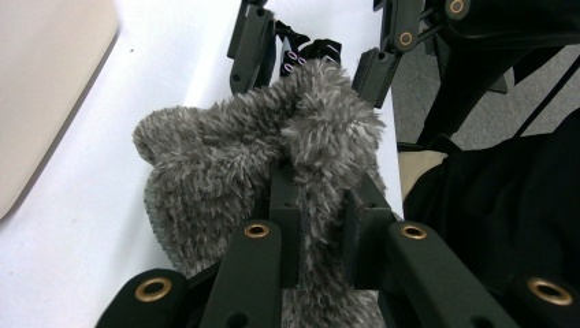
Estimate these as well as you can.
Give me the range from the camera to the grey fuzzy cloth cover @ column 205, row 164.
4.0in.
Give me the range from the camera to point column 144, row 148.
5.1in.
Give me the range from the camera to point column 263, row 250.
2.5in.
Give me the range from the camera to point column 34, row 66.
8.2in.
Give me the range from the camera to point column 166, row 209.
4.2in.
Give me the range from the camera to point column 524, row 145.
14.8in.
